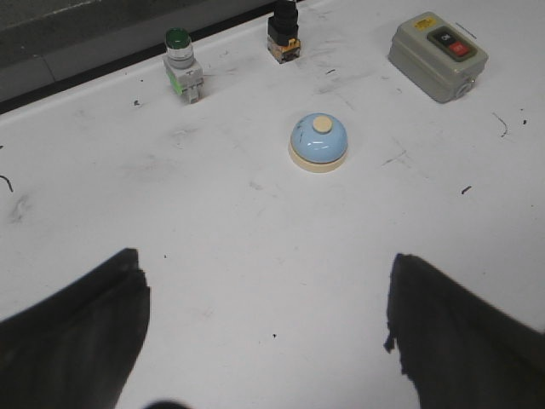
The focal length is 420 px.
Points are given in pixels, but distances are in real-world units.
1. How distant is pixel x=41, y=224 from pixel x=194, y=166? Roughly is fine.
Just about 15 centimeters.
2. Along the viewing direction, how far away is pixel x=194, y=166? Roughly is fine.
It's about 43 centimeters away.
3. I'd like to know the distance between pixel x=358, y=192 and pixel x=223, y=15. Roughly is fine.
~30 centimeters
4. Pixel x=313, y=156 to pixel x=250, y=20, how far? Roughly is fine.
My estimate is 25 centimeters.
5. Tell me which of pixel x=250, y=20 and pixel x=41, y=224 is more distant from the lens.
Pixel x=250, y=20, by depth.
